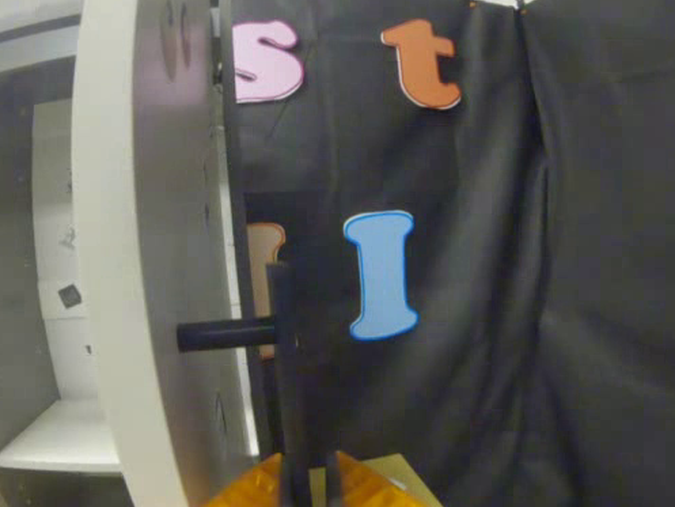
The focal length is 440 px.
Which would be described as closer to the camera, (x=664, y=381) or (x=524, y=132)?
(x=664, y=381)

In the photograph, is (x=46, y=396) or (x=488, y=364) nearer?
(x=46, y=396)

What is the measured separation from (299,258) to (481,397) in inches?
22.44

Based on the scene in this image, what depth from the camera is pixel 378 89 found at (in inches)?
36.88

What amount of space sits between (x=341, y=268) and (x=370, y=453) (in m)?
0.503

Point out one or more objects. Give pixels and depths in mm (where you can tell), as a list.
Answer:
- dark cylindrical handle post (222, 335)
- slim dark vertical handle bar (285, 350)
- white inner shelf (59, 442): 452 mm

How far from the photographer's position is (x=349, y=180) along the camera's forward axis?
92.6 cm

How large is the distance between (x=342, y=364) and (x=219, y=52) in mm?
737

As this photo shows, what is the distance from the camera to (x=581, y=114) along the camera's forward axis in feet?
2.792

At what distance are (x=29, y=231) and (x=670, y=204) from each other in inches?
45.60

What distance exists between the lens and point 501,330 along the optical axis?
97.6 centimetres

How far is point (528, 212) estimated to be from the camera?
3.182ft

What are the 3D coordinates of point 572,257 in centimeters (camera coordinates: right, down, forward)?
(52.5, 0.1, 89.8)

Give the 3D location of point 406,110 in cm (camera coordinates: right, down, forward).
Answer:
(15.8, -36.8, 94.8)

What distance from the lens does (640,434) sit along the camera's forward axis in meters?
0.682

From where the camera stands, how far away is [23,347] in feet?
1.792

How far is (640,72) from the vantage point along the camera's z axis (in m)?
0.692

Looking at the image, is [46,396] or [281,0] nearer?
[46,396]
